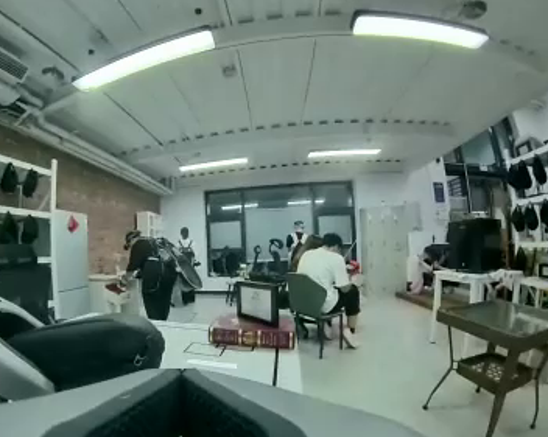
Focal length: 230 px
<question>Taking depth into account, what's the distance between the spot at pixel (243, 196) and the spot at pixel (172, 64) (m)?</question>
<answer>They're about 3.11 metres apart.</answer>
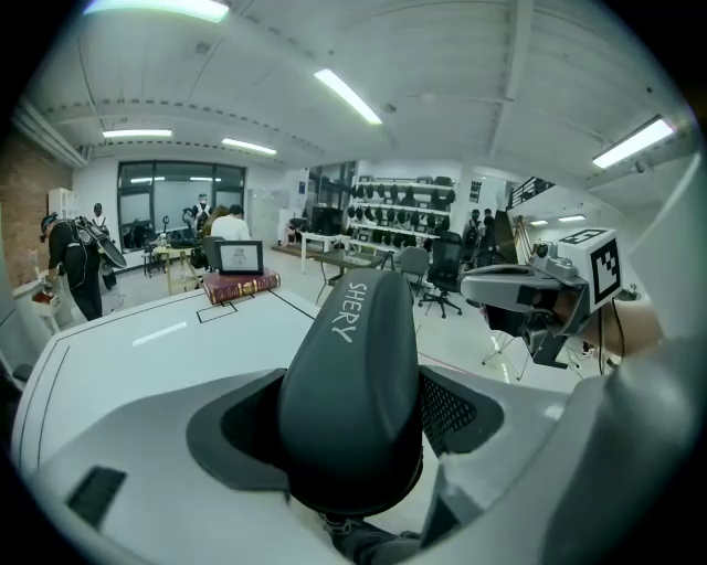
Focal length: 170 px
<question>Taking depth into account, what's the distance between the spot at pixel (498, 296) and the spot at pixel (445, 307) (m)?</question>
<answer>They're about 2.56 metres apart.</answer>
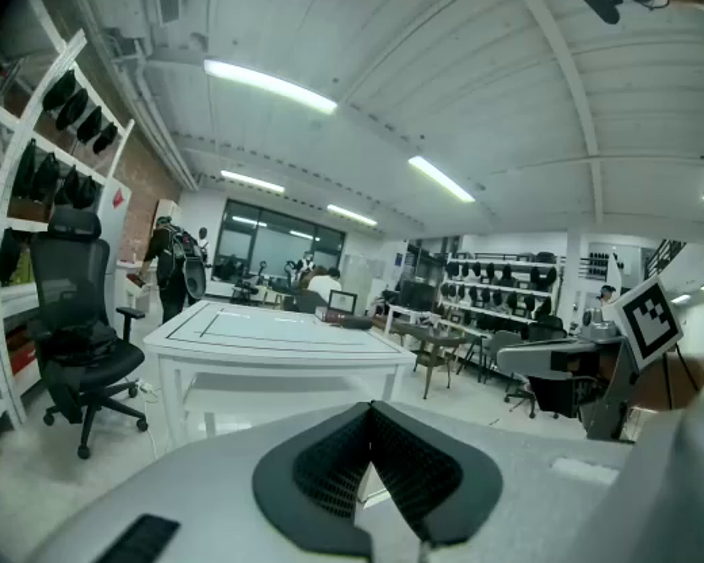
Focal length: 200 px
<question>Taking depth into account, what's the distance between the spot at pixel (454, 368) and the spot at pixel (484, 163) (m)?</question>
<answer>They're about 2.96 metres apart.</answer>
